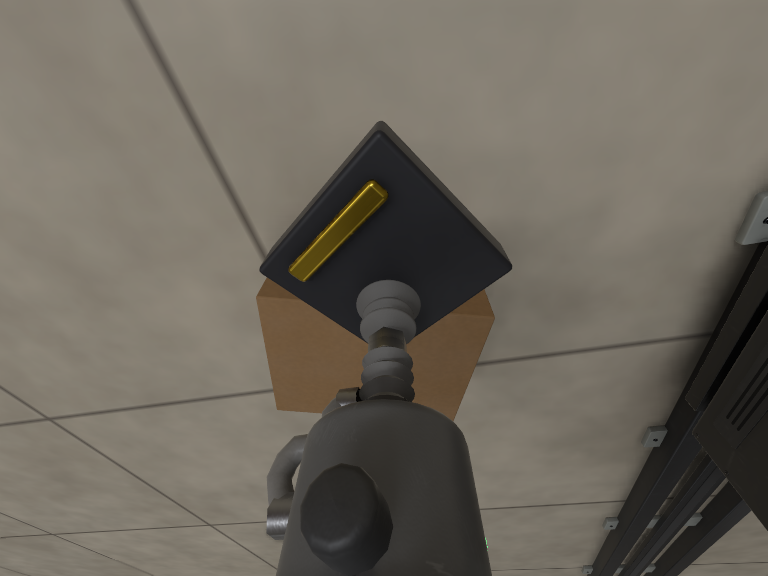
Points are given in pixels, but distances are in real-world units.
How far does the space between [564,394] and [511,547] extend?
2.728ft

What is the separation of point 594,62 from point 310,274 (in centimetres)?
32.6

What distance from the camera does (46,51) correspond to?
0.926 feet

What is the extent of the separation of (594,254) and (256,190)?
0.403m

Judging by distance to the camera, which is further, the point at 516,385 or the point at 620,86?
the point at 516,385

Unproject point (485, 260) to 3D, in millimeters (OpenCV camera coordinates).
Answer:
(35, -10, 111)

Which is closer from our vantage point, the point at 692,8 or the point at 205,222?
the point at 692,8

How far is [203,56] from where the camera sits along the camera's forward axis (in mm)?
281

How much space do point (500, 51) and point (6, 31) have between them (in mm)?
423

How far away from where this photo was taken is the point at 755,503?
0.390m

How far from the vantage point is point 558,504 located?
2.735 ft

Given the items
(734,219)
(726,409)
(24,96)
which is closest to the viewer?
(24,96)

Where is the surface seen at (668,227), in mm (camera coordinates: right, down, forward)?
(325, -69, 366)

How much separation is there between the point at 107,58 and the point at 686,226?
609 millimetres

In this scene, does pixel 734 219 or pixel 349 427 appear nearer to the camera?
pixel 349 427

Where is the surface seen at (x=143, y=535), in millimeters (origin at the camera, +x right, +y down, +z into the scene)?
(-802, 825, 1070)

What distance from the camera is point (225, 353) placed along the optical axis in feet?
1.688

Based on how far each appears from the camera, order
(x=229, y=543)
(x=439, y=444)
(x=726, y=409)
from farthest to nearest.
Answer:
(x=229, y=543) > (x=726, y=409) > (x=439, y=444)

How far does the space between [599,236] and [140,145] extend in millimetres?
510

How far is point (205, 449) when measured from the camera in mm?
706

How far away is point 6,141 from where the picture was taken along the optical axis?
32.8cm

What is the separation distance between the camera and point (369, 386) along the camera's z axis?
3.51 inches

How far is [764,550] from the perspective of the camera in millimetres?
1003
